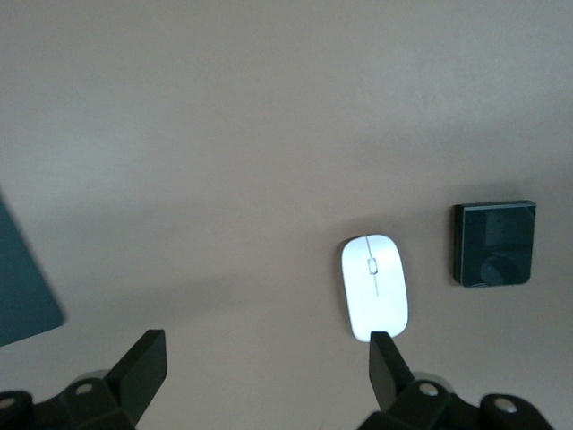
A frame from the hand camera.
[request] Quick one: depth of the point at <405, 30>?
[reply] About 0.31 m
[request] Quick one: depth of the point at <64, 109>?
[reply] About 0.32 m
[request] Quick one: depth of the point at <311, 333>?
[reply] About 0.37 m
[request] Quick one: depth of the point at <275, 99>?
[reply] About 0.32 m
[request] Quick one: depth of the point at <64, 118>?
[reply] About 0.32 m
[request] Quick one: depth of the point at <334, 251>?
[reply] About 0.35 m
